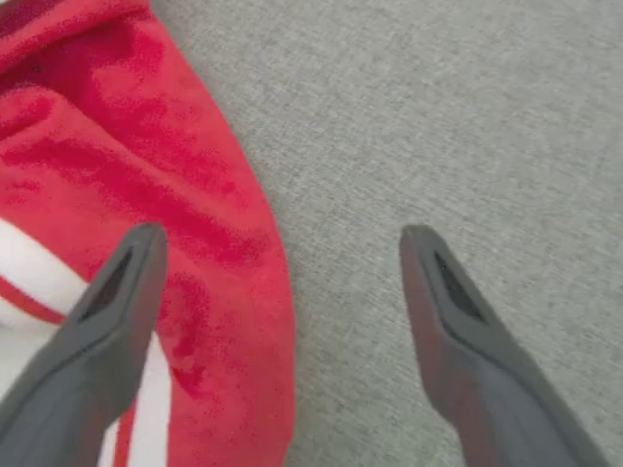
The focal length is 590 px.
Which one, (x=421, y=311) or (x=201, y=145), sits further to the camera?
(x=201, y=145)

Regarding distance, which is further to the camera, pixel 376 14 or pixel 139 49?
pixel 376 14

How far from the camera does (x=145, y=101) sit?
0.160 meters

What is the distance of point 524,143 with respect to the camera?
0.633ft

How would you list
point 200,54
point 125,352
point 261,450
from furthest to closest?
point 200,54, point 261,450, point 125,352

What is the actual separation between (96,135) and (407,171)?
9.2 centimetres

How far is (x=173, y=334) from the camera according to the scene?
13.7 cm

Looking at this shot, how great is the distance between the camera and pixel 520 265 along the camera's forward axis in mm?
175

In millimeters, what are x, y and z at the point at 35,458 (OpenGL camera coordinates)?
(-31, -26, -66)

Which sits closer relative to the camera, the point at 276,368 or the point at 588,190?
the point at 276,368

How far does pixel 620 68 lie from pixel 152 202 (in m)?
0.174

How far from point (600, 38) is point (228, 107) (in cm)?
14.3

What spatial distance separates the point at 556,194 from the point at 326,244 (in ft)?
0.249

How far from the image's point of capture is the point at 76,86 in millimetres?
159

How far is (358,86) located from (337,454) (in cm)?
11.2

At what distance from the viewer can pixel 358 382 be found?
158 millimetres

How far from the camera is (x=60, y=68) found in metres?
0.159

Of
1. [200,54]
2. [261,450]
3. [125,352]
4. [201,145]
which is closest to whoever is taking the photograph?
[125,352]

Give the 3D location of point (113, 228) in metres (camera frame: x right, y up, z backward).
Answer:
(-0.047, 0.002, -0.139)

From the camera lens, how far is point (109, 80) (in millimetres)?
161

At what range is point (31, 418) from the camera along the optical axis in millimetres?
71

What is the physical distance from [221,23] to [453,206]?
9.7 centimetres

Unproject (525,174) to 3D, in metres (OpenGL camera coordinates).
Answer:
(0.067, 0.019, -0.188)
